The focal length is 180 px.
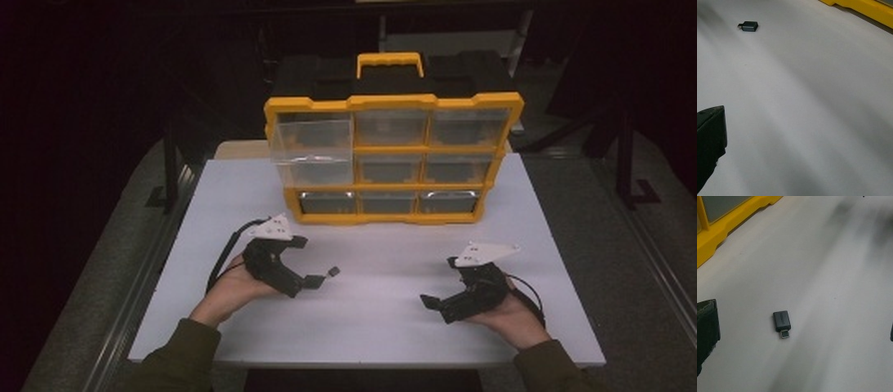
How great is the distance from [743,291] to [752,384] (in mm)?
93

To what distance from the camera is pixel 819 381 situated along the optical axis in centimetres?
15.4

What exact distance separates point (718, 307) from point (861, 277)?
0.177 meters

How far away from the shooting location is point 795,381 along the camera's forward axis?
15.0 cm

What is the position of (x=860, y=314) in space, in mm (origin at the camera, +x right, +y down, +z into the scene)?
(74, 23, 201)

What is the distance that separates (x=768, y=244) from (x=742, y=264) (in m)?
0.050

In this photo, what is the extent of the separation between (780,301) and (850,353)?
0.287ft

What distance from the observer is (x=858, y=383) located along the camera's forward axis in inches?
6.22

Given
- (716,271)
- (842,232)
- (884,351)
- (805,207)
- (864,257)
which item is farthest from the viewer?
(805,207)

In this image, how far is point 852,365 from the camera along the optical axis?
0.166 m

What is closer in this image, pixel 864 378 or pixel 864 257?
pixel 864 378

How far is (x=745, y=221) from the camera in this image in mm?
263

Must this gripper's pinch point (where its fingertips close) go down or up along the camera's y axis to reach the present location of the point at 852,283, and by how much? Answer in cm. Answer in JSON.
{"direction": "up", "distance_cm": 2.0}

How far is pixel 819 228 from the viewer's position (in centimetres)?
28.1

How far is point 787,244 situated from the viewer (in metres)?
0.248

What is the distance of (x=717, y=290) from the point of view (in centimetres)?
18.8

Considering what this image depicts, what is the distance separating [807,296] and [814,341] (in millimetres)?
54

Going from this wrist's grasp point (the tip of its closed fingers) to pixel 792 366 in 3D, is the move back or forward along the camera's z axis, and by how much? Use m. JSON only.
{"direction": "forward", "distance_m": 0.043}

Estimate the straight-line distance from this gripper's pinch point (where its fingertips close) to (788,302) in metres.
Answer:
0.082

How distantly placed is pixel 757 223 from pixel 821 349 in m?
0.203

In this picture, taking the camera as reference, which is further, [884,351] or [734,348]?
[884,351]

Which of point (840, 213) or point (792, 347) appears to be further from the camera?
point (840, 213)

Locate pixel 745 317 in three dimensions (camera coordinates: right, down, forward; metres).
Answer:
(-0.049, 0.023, 0.176)

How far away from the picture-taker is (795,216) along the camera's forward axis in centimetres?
29.0

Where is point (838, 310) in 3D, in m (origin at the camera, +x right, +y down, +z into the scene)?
(0.048, 0.019, 0.199)

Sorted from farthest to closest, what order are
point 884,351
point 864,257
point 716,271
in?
point 864,257
point 716,271
point 884,351

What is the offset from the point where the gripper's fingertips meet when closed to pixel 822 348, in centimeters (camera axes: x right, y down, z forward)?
(2.0, 4.5, 5.7)
